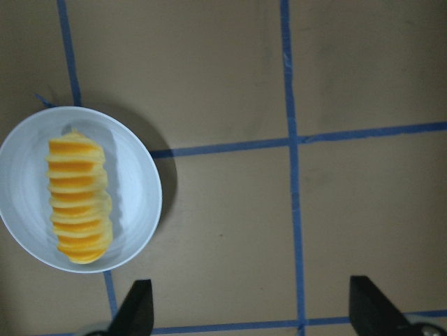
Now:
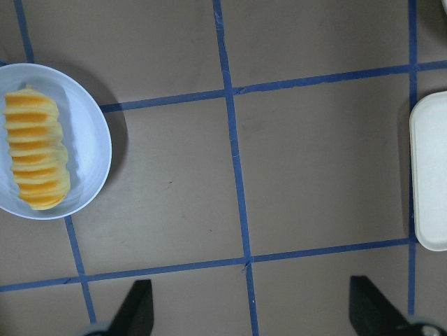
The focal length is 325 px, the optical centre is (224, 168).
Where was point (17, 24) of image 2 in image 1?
[64, 60]
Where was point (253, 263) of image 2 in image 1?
[307, 327]
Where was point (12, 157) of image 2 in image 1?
[53, 208]
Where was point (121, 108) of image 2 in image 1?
[172, 155]
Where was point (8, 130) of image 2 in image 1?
[51, 179]
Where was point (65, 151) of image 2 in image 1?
[109, 200]
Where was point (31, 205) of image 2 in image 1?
[70, 258]
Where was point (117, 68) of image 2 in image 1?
[170, 111]
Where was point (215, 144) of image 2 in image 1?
[274, 197]
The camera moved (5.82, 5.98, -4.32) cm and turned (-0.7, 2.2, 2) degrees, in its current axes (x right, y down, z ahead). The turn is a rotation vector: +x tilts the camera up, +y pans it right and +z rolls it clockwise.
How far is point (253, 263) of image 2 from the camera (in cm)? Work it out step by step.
In image 1: (307, 327)
Lens distortion: small
Without the rotation = (307, 327) rotated by (0.7, -2.2, -2) degrees = (299, 318)
Parallax in y = 318 - 263 = 55 px
Pixels from centre = 318 - 168 = 150 px
Depth = (focal length × move down - pixels from centre × move ahead) / parallax = (325 × 5.98 - 150 × (-4.32)) / 55 = (1943.5 - (-648)) / 55 = 2591.5 / 55 = 47.1 cm
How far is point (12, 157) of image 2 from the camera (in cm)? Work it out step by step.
In image 1: (53, 208)
Lens distortion: small
Without the rotation = (53, 208) rotated by (0.7, -2.2, -2) degrees = (38, 211)
Parallax in y = 211 - 157 = 54 px
Pixels from centre = 211 - 168 = 43 px
Depth = (focal length × move down - pixels from centre × move ahead) / parallax = (325 × 5.98 - 43 × (-4.32)) / 54 = (1943.5 - (-185.76)) / 54 = 2129.26 / 54 = 39.4 cm
